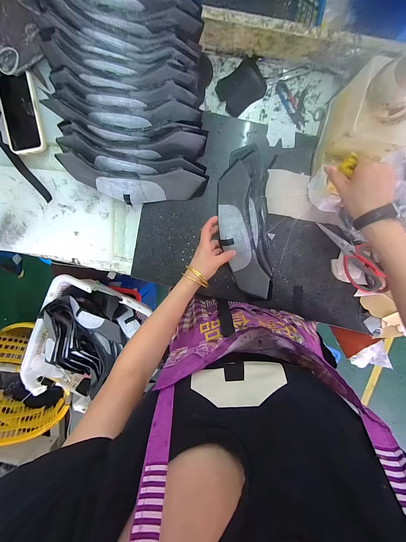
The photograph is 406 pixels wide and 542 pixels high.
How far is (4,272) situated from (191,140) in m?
1.436

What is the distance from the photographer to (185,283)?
40.8cm

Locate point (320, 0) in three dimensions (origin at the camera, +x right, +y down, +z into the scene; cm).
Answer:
(41.2, -94.5, 74.7)

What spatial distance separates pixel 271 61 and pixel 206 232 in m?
0.393

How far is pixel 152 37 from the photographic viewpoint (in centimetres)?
39.6

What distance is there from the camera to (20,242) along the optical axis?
1.694 feet

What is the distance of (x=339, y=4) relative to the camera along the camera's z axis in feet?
3.180

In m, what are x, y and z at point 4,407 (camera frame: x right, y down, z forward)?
(-1.040, 0.715, 1.121)

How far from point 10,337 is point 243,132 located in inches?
53.23

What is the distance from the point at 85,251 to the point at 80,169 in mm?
185

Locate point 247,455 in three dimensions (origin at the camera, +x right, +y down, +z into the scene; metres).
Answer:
(0.033, 0.138, 0.160)

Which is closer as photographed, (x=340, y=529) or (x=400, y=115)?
(x=340, y=529)

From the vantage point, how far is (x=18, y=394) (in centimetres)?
103.3

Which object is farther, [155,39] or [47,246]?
[47,246]

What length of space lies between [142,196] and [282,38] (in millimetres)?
401

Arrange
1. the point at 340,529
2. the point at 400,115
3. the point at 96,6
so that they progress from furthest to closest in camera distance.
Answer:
the point at 96,6 → the point at 400,115 → the point at 340,529

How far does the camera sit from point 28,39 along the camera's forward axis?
1.448ft

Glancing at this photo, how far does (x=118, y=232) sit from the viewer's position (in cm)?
53.4

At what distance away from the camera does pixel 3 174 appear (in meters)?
0.483

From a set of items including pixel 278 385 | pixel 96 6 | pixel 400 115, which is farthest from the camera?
pixel 96 6

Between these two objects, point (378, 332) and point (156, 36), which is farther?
point (378, 332)

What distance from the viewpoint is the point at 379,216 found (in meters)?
0.313

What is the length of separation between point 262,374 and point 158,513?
0.424 feet
